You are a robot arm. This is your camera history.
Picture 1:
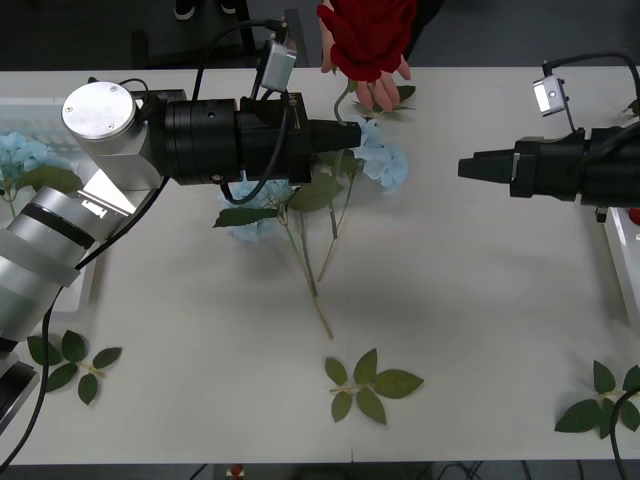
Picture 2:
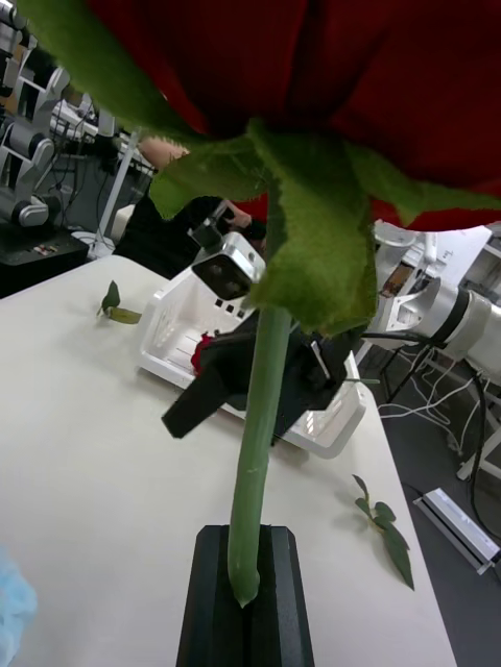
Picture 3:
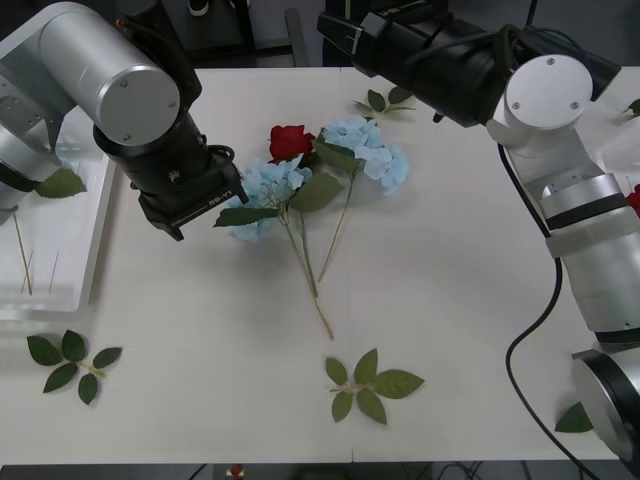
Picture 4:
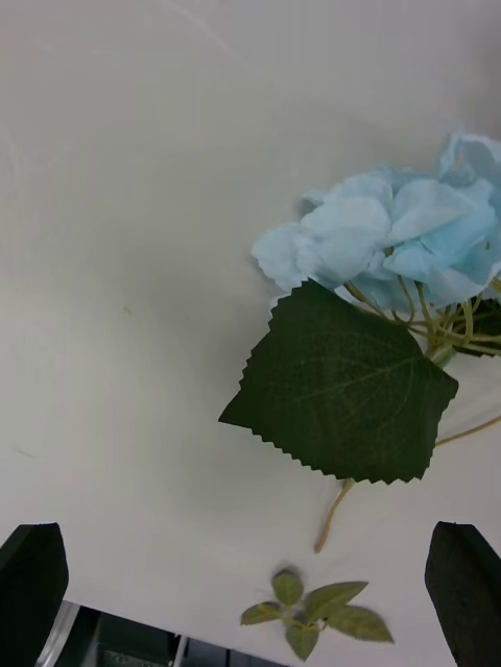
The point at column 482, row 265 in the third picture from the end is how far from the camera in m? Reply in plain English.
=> The range from the camera to the point at column 482, row 265 in the third picture from the end is 5.087 m.
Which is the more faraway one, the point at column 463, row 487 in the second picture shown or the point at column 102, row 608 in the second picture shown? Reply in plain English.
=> In terms of distance to the camera, between the point at column 463, row 487 in the second picture shown and the point at column 102, row 608 in the second picture shown the larger belongs to the point at column 463, row 487 in the second picture shown.
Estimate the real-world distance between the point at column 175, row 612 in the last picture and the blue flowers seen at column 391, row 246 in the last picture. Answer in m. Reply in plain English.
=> The Euclidean distance from the point at column 175, row 612 in the last picture to the blue flowers seen at column 391, row 246 in the last picture measures 0.387 m.
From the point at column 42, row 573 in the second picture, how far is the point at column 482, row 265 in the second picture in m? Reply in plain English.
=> The straight-line distance between the point at column 42, row 573 in the second picture and the point at column 482, row 265 in the second picture is 5.774 m.
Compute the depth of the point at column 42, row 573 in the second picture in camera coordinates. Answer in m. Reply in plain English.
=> The estimated depth of the point at column 42, row 573 in the second picture from the camera is 0.337 m.
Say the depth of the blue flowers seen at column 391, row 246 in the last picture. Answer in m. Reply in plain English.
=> The scene depth at the blue flowers seen at column 391, row 246 in the last picture is 0.155 m.
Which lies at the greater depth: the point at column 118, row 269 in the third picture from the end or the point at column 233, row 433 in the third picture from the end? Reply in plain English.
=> Of the point at column 118, row 269 in the third picture from the end and the point at column 233, row 433 in the third picture from the end, the one sitting further away is the point at column 118, row 269 in the third picture from the end.
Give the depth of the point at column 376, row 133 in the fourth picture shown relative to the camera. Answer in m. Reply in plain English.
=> Along the camera's viewing axis, the point at column 376, row 133 in the fourth picture shown is 0.199 m out.
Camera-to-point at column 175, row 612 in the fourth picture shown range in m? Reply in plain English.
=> The point at column 175, row 612 in the fourth picture shown appears at a camera distance of 0.377 m.
